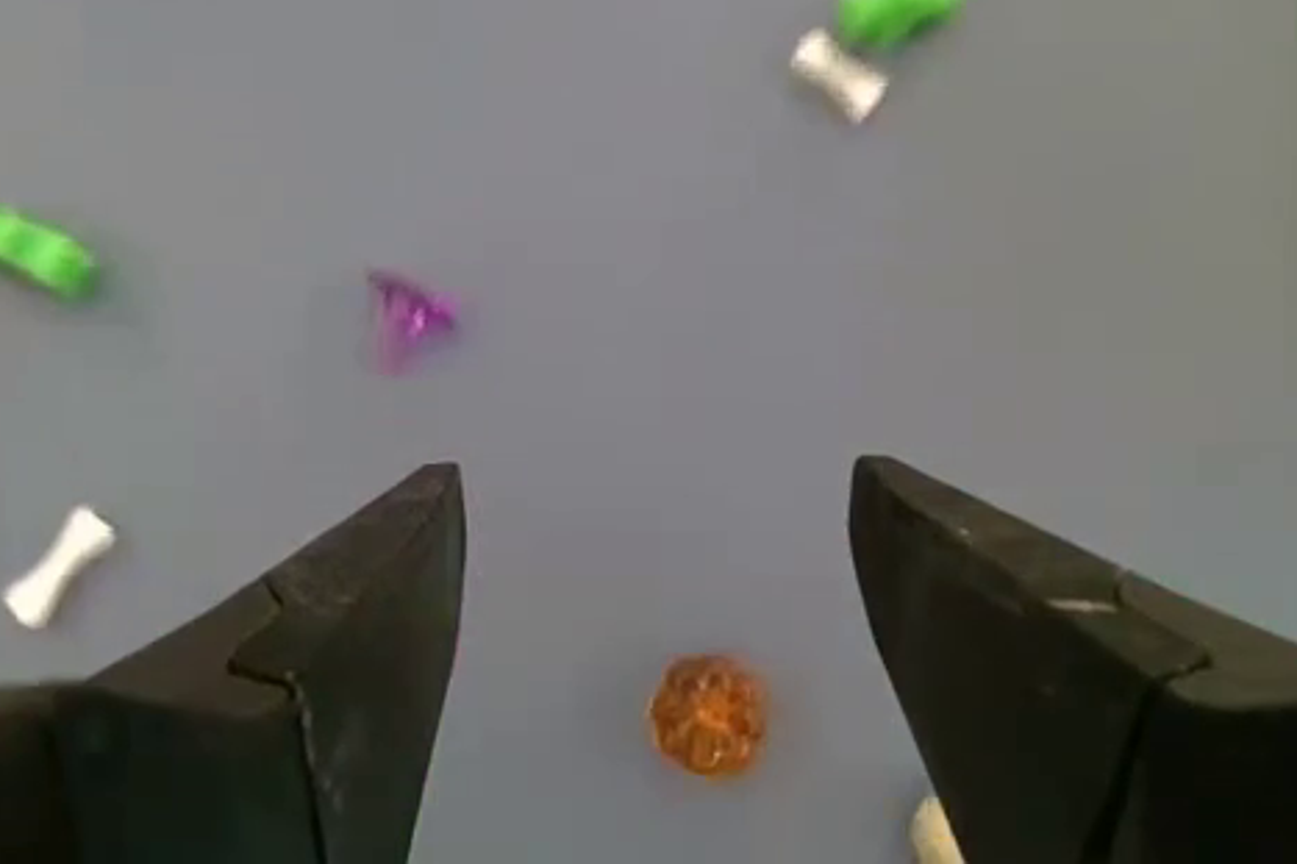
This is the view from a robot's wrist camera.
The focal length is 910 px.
The orange pumpkin has a width of 0.9 in.
Out of the orange pumpkin and the purple trinket, closest to the camera is the orange pumpkin.
The straight-line distance between the orange pumpkin at column 709, row 715 and the purple trinket at column 409, row 318 is 4.3 in.
